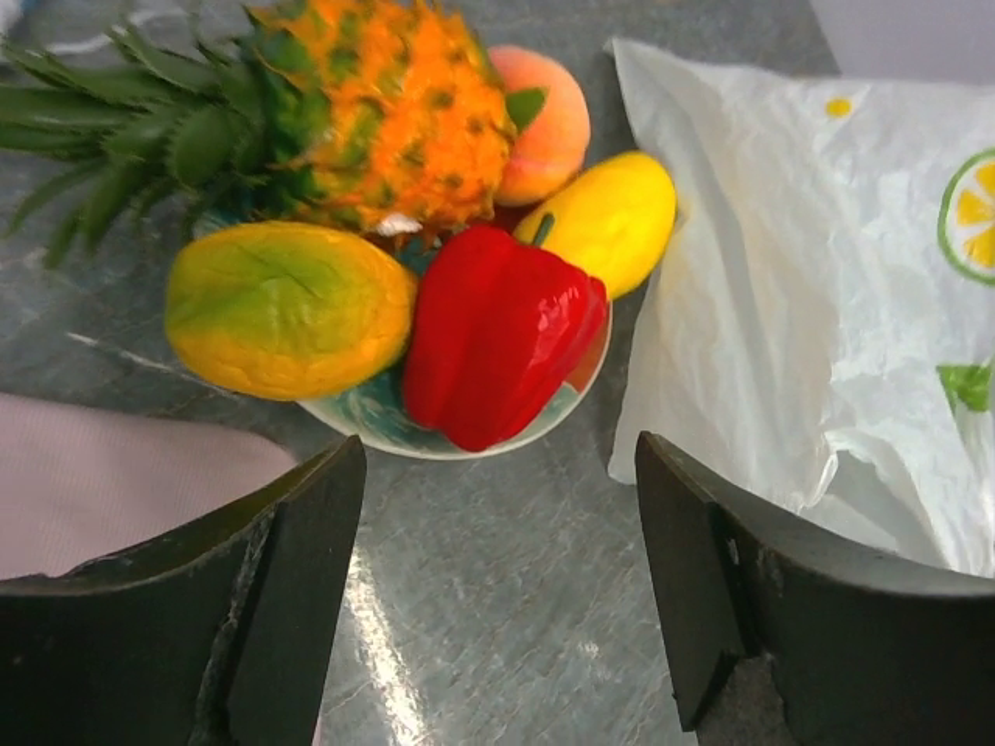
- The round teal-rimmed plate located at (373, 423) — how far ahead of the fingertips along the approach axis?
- The round teal-rimmed plate located at (373, 423) is 0.067 m ahead.
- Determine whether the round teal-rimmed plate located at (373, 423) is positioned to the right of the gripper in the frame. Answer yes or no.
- no
